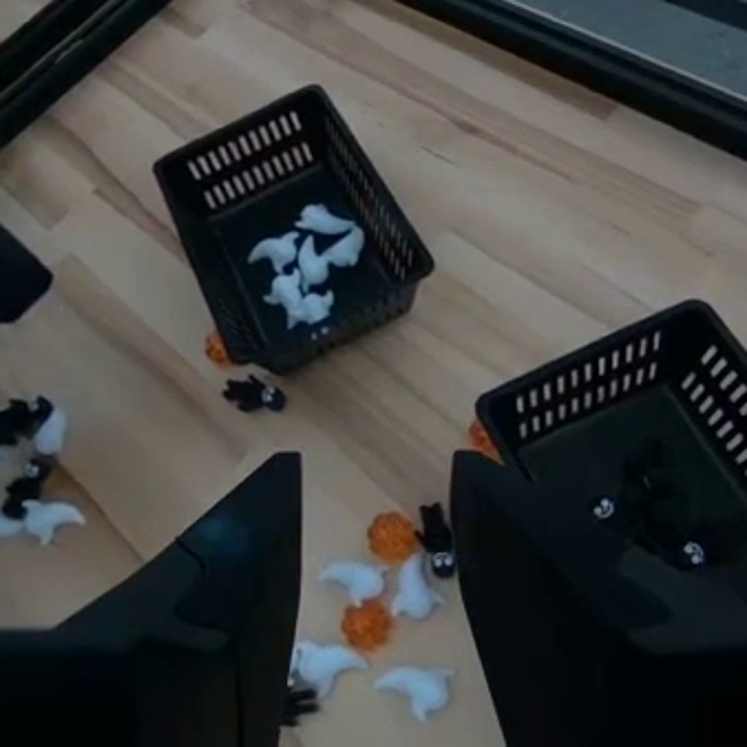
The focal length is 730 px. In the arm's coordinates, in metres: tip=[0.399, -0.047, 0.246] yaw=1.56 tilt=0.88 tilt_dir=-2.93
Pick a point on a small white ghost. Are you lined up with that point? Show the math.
Small white ghost: pixel (416, 681)
Spot straight below the gripper: (479, 649)
Gap right in the picture: about -0.028 m
Gap up in the picture: about -0.012 m
Picture right, in the arm's axes = (cos(yaw), sin(yaw)) = (cos(1.56), sin(1.56)) = (0.011, 1.000)
Picture up, in the arm's axes = (-sin(yaw), cos(yaw)) = (-1.000, 0.011)
Move = gap right * picture right + gap up * picture up = -0.028 * (0.011, 1.000) + (-0.012) * (-1.000, 0.011) = (0.012, -0.028) m
Goal = tip + move = (0.399, -0.047) + (0.012, -0.028) = (0.411, -0.075) m
Length of the move = sqrt(0.012^2 + (-0.028)^2) = 0.030 m
Lined up (within 0.02 m)? 0.030 >= 0.02, so no
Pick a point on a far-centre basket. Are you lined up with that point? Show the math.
Far-centre basket: pixel (283, 162)
Spot straight below the gripper: (479, 649)
Gap right in the picture: about -0.089 m
Gap up in the picture: about 0.290 m
Picture right, in the arm's axes = (cos(yaw), sin(yaw)) = (cos(1.56), sin(1.56)) = (0.011, 1.000)
Picture up, in the arm's axes = (-sin(yaw), cos(yaw)) = (-1.000, 0.011)
Move = gap right * picture right + gap up * picture up = -0.089 * (0.011, 1.000) + 0.290 * (-1.000, 0.011) = (-0.291, -0.086) m
Goal = tip + move = (0.399, -0.047) + (-0.291, -0.086) = (0.108, -0.133) m
Length of the move = sqrt((-0.291)^2 + (-0.086)^2) = 0.303 m
Lined up (within 0.02 m)? 0.303 >= 0.02, so no
